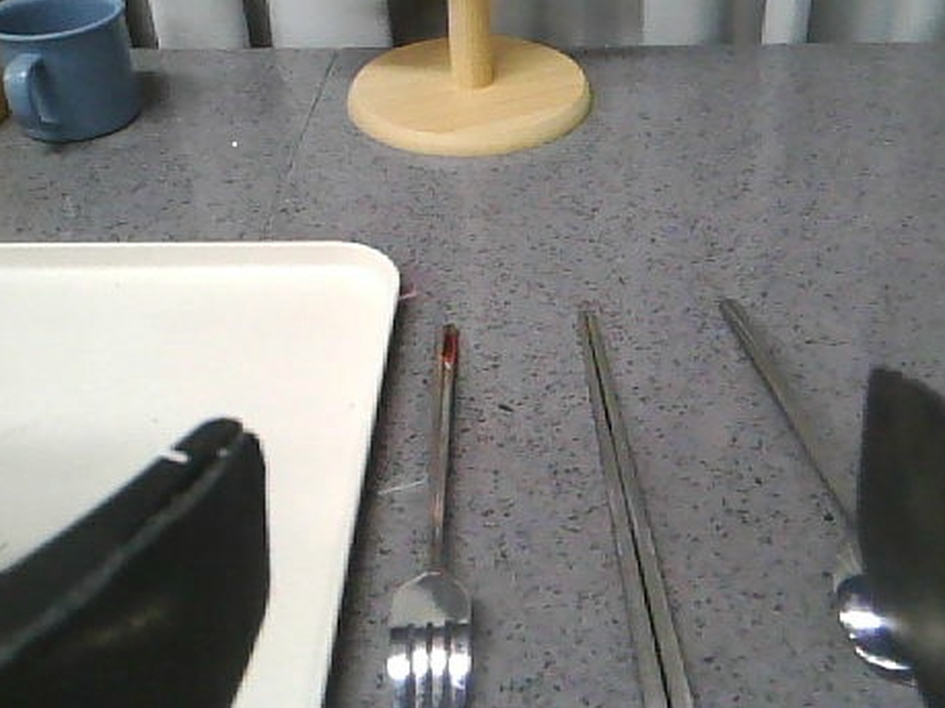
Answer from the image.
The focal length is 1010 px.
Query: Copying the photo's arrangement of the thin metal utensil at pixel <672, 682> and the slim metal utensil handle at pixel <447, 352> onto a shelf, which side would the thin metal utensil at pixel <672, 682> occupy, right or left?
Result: Right.
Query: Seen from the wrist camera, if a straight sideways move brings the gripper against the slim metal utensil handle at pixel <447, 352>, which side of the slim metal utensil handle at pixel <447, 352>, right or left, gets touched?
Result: Right.
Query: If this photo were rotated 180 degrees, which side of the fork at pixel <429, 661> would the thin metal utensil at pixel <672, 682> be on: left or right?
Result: Left.
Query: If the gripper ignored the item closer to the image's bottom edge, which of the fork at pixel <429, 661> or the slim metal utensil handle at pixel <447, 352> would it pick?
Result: The slim metal utensil handle.
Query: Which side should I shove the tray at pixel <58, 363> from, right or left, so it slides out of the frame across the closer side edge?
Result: Right.
